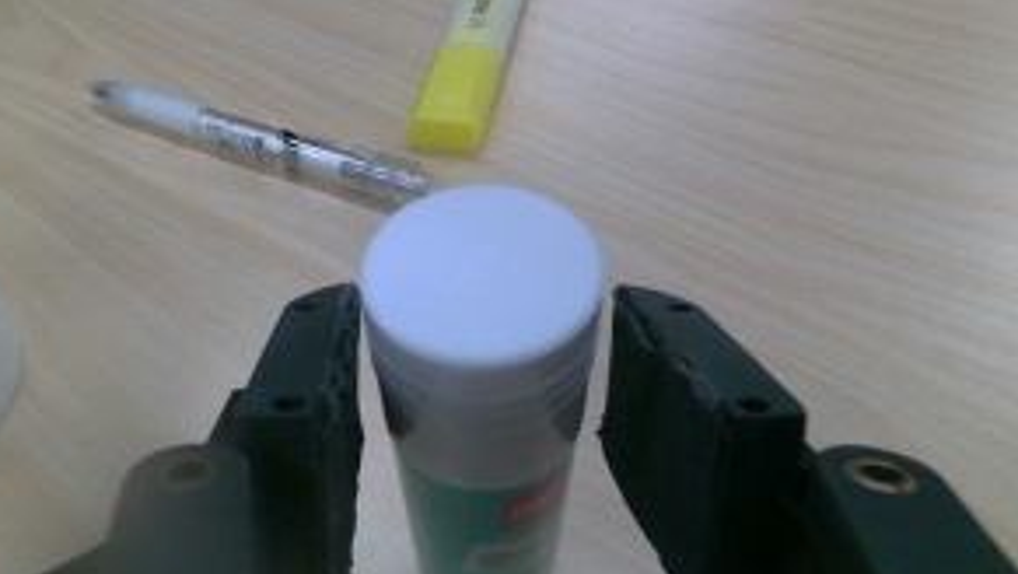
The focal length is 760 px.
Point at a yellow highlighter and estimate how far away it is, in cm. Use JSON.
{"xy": [449, 117], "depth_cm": 23.5}
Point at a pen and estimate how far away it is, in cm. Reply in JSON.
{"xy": [376, 176], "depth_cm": 22.7}
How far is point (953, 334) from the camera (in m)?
0.18
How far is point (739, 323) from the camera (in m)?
0.19
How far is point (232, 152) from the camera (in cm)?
24.9
